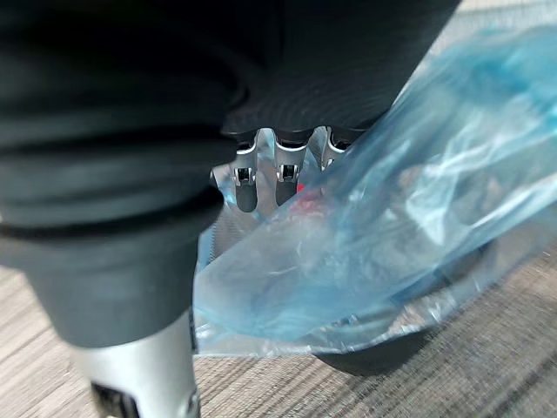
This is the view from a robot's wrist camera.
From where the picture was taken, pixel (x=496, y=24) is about 18 centimeters away.
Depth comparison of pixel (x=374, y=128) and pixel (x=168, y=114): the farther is pixel (x=374, y=128).
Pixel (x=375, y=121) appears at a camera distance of 10 centimeters.
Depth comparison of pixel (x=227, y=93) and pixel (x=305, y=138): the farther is pixel (x=305, y=138).
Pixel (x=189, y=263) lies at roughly 7 centimeters from the camera.
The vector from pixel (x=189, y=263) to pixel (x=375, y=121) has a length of 8 centimeters.
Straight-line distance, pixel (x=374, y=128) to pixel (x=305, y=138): 3 centimeters.
